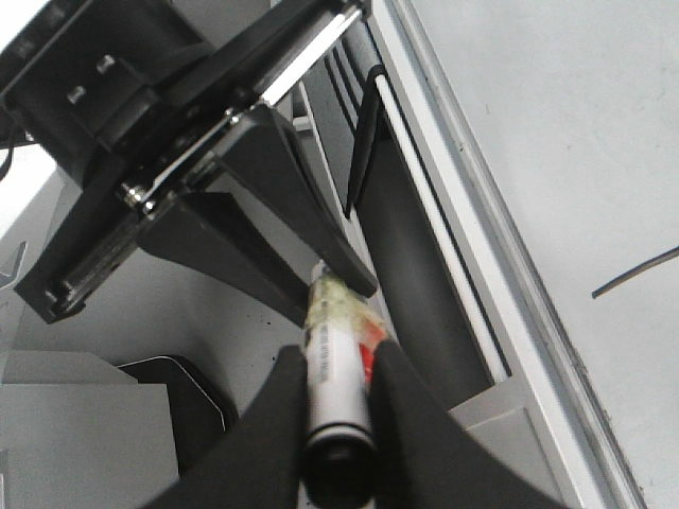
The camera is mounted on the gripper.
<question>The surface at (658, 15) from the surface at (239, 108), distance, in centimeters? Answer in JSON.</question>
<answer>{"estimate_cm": 14.6}</answer>
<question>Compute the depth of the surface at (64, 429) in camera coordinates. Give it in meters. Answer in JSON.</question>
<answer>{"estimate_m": 0.606}</answer>
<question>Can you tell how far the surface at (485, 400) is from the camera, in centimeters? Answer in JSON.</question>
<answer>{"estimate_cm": 39.1}</answer>
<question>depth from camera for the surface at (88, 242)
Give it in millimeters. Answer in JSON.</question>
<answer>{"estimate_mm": 186}</answer>
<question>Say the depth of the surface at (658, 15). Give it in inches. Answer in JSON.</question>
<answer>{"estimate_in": 7.0}</answer>
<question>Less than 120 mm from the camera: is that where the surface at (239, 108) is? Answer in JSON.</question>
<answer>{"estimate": false}</answer>
